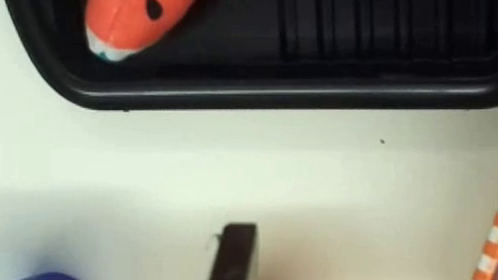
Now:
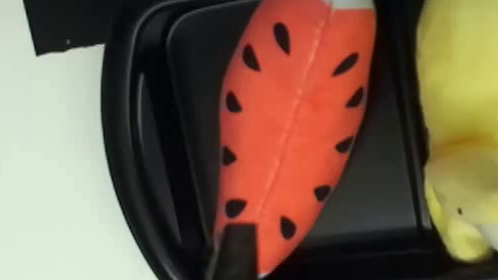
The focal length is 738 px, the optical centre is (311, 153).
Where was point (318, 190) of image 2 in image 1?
out of view
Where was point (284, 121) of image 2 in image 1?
out of view
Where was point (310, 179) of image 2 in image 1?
out of view
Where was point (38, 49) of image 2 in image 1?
out of view
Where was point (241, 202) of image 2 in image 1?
out of view
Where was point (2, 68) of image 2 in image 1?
out of view
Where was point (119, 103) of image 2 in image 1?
out of view
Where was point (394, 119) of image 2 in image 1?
out of view
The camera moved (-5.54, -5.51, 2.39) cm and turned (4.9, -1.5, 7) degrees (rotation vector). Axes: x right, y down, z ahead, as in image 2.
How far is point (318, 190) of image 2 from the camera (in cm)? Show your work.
Same point in image 1: out of view, so can't triangulate
Estimated depth ~ 29.9 cm
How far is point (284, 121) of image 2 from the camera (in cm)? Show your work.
Same point in image 1: out of view, so can't triangulate
Estimated depth ~ 27.8 cm
